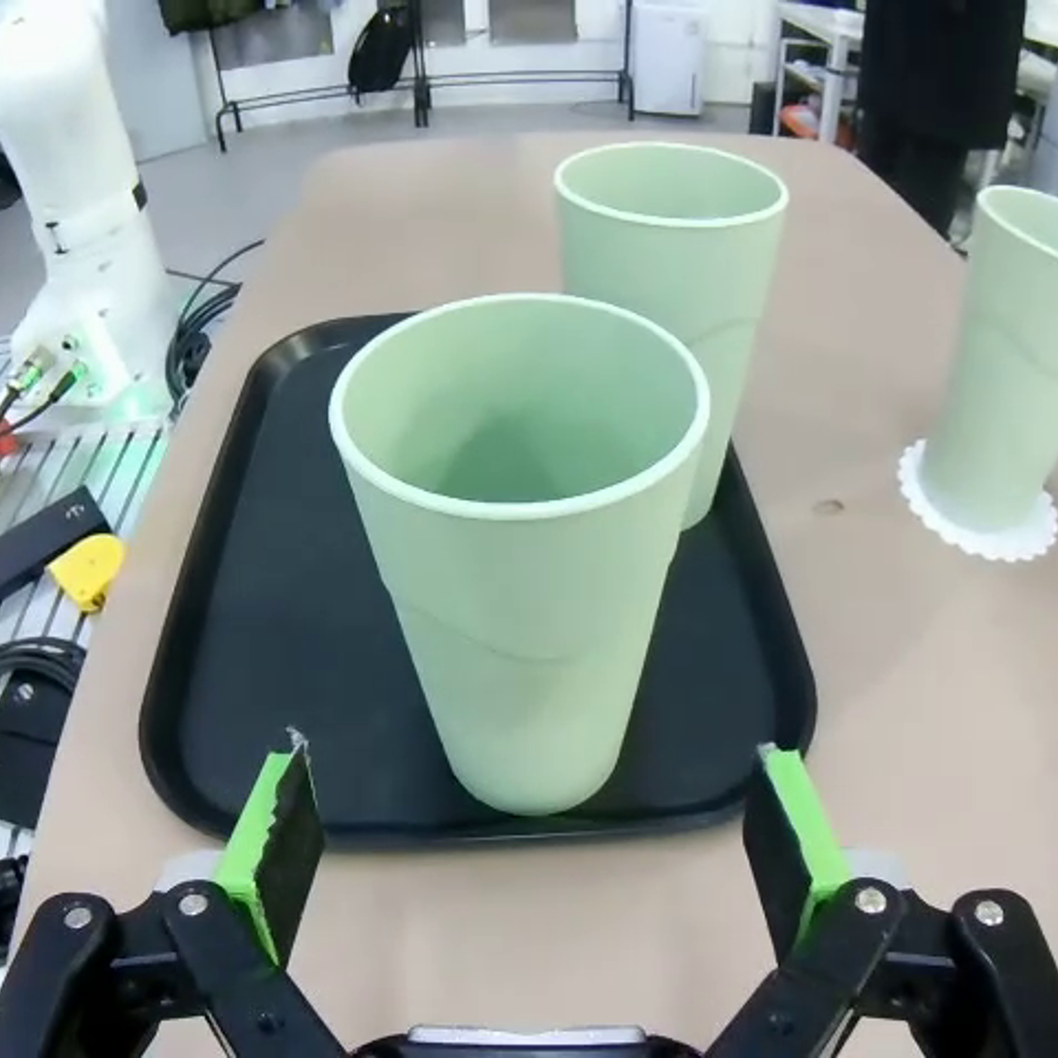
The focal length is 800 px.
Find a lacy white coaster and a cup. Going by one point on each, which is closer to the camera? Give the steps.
Lacy white coaster: at (1030, 541), depth ≈ 35.3 cm
Cup: at (521, 430), depth ≈ 23.0 cm
Compare the depths: 23.0 < 35.3
Closer to the camera: cup
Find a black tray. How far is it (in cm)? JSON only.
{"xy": [281, 638], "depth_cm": 33.0}
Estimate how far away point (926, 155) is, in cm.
178.0
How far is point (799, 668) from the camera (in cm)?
29.4
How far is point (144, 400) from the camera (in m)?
0.684
